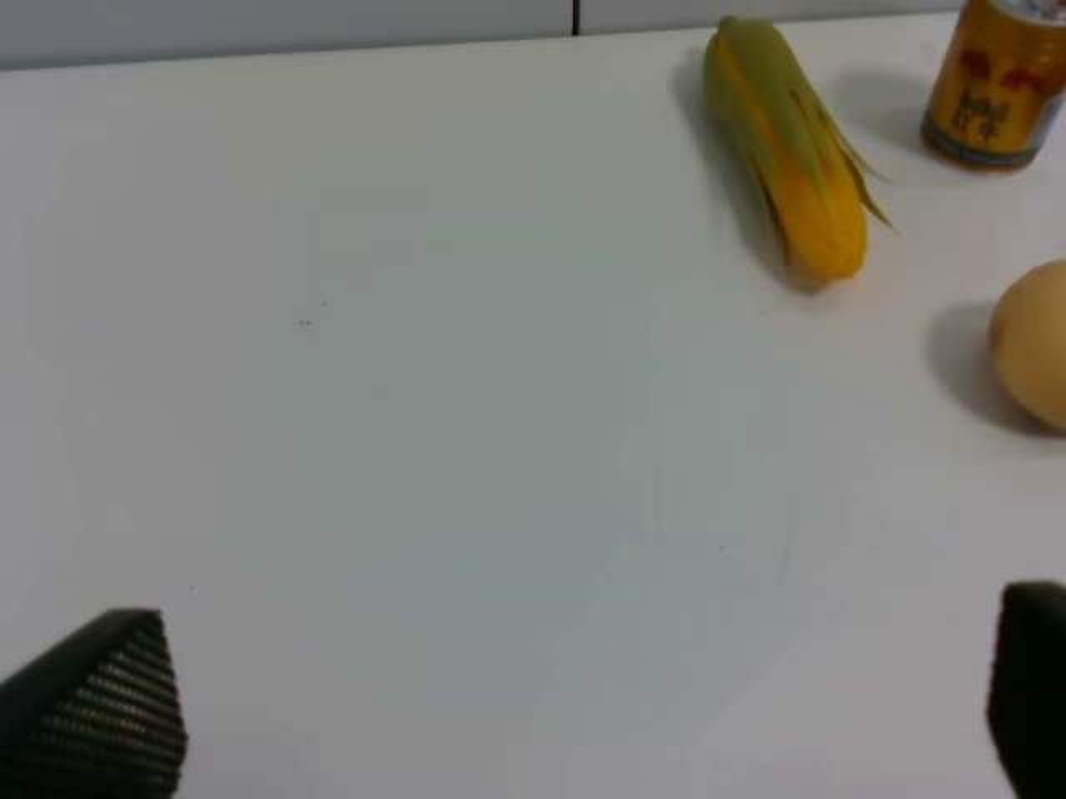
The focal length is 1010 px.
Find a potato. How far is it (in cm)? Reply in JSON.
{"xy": [1036, 347], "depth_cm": 42.9}
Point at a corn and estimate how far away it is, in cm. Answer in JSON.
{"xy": [787, 142], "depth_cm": 50.4}
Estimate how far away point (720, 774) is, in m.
0.347
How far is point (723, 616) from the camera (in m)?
0.384
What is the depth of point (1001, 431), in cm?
43.9
